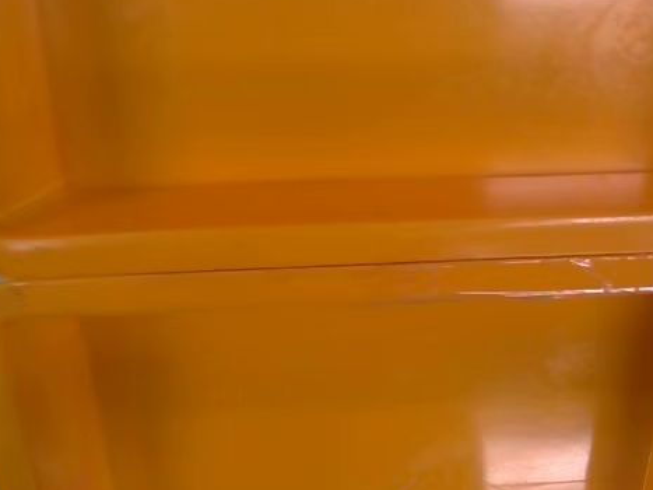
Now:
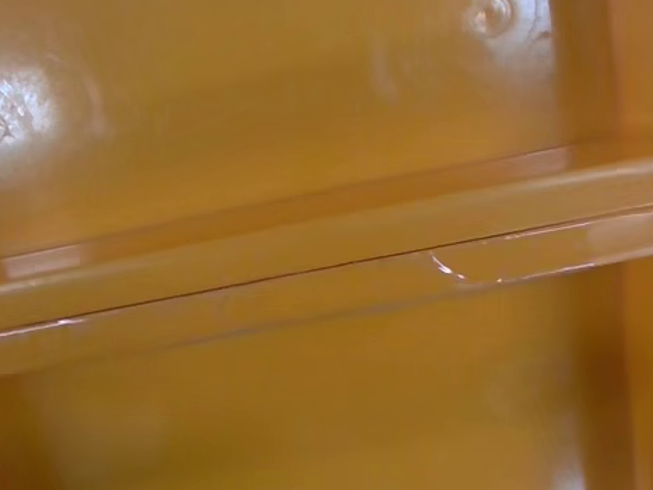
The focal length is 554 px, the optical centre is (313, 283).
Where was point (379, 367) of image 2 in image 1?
[471, 335]
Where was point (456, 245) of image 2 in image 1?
[612, 257]
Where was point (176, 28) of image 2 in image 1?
out of view
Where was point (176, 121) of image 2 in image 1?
[344, 87]
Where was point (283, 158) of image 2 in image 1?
[433, 140]
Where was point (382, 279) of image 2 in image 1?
[545, 275]
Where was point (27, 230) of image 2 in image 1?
[178, 166]
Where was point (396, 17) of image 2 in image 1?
[564, 29]
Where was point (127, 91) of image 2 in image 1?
[304, 51]
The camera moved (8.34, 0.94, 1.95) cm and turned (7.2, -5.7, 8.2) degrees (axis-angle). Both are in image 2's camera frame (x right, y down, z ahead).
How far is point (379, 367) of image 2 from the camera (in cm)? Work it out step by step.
Match in image 1: (471, 335)
Lens distortion: small
Without the rotation = (471, 335) rotated by (-7.2, 5.7, -8.2) degrees = (547, 381)
Parallax in x = 547 - 379 = 168 px
Pixels from centre = 547 - 313 = 234 px
Depth = (focal length * move right - pixels from centre * move ahead) / parallax = (554 * 8.34 - 234 * 1.95) / 168 = (4620.36 - 456.3) / 168 = 4164.06 / 168 = 24.8 cm
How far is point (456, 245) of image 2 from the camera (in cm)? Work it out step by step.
Match in image 1: (612, 257)
Lens distortion: small
Without the rotation = (612, 257) rotated by (-7.2, 5.7, -8.2) degrees = (684, 278)
Parallax in x = 684 - 456 = 228 px
Pixels from centre = 684 - 313 = 371 px
Depth = (focal length * move right - pixels from centre * move ahead) / parallax = (554 * 8.34 - 371 * 1.95) / 228 = (4620.36 - 723.45) / 228 = 3896.91 / 228 = 17.1 cm
